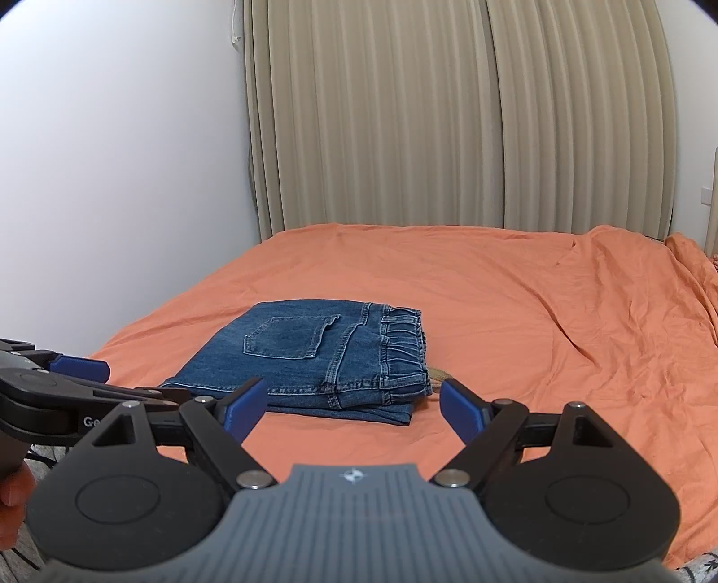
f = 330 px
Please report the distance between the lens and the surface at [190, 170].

124.0 cm.

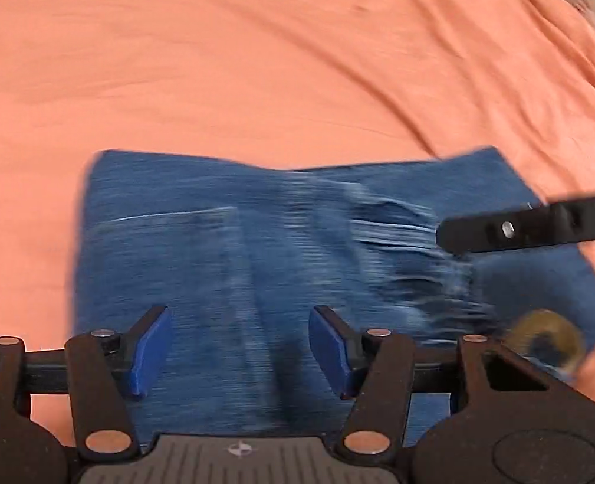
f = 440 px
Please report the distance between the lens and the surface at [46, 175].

28.3 cm.

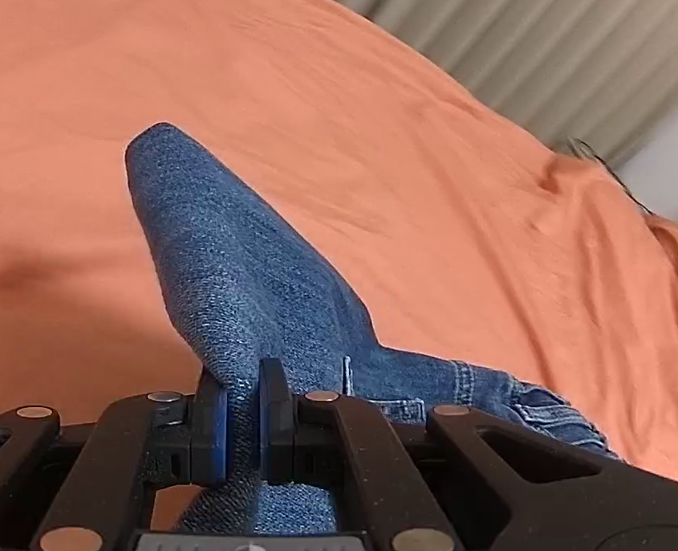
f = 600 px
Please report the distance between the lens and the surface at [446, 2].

141.0 cm.

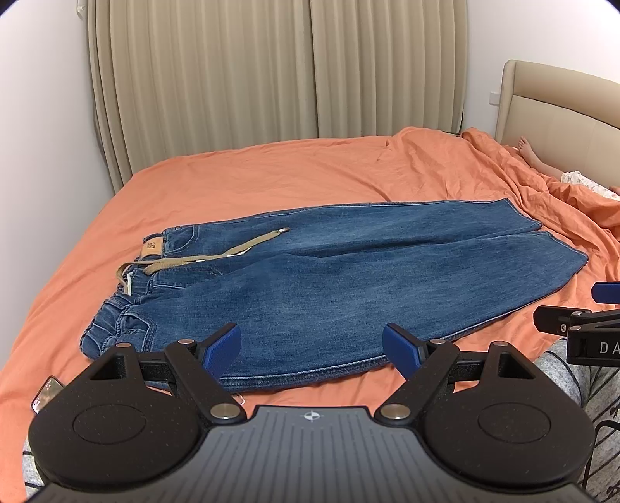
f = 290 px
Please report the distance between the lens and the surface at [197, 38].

110.4 cm.

